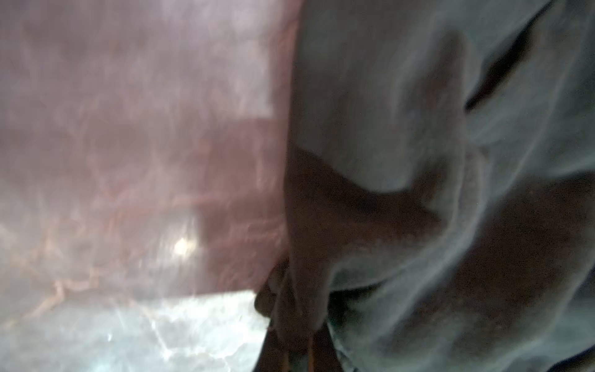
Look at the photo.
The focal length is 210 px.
So how far away from us is point (106, 133) in this picture?
(A) 3.8 centimeters
(B) 1.9 centimeters
(C) 14.4 centimeters
(D) 7.4 centimeters
(D)
Point (229, 77) — depth?
(A) 5.0 centimeters
(B) 7.7 centimeters
(C) 3.3 centimeters
(B)
Point (277, 186) is how far from the camera?
(A) 5.6 centimeters
(B) 3.4 centimeters
(C) 9.3 centimeters
(C)
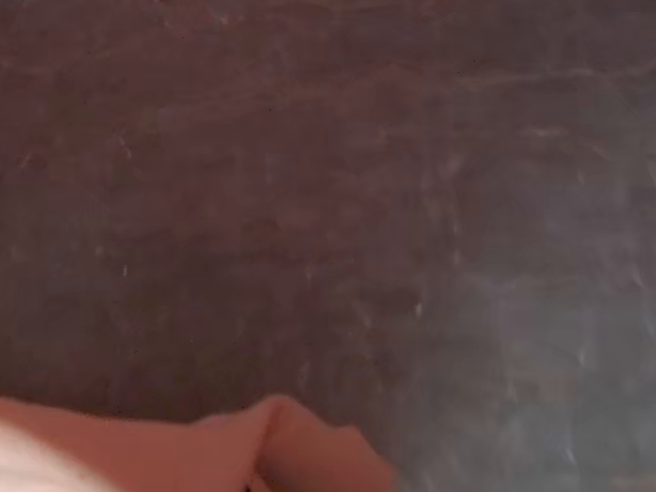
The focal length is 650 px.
So how far away from us is point (570, 75) in this picture?
(A) 99.2 centimeters
(B) 30.3 centimeters
(C) 54.9 centimeters
(D) 179.5 centimeters
(B)
Point (504, 127) — depth?
(A) 57.4 centimeters
(B) 30.2 centimeters
(B)
Point (140, 227) is how far from the camera?
(A) 30.8 centimeters
(B) 50.6 centimeters
(A)
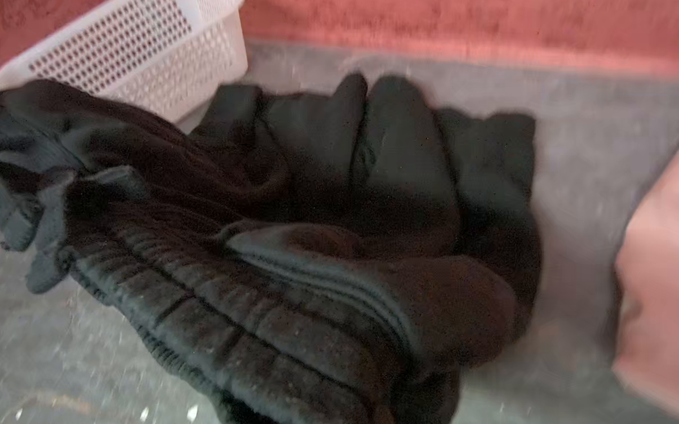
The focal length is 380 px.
So how far away from us is point (373, 36) in this picture?
(A) 20.6 centimeters
(B) 57.7 centimeters
(C) 34.5 centimeters
(D) 96.6 centimeters
(B)
Point (425, 95) — depth?
(A) 11.6 centimeters
(B) 47.5 centimeters
(C) 23.5 centimeters
(B)
Point (305, 89) is how far from the camera?
(A) 113.2 centimeters
(B) 232.0 centimeters
(C) 55.2 centimeters
(C)
